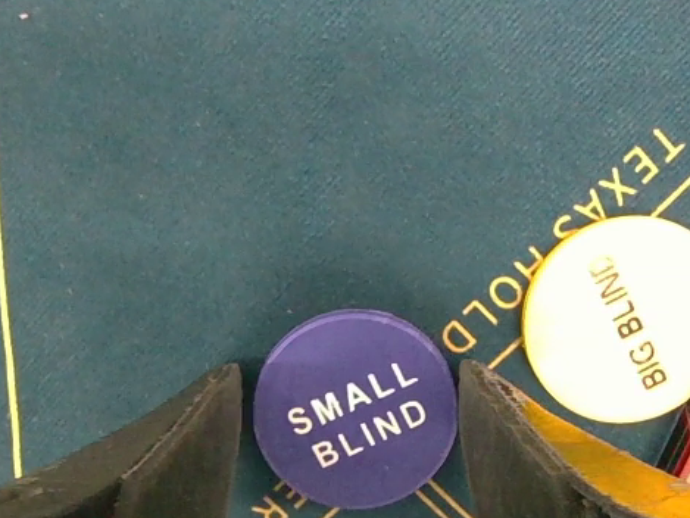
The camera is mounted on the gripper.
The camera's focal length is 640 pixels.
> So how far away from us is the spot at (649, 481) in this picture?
It's 78 millimetres away.
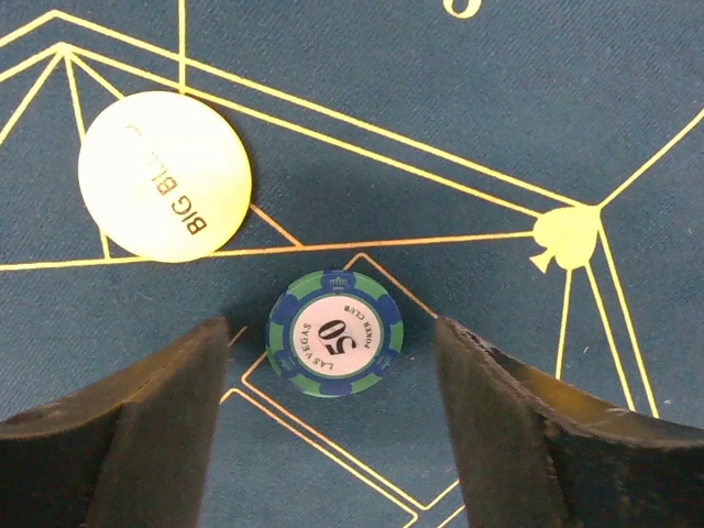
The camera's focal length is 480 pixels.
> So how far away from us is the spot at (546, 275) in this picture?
It's 156 millimetres away.
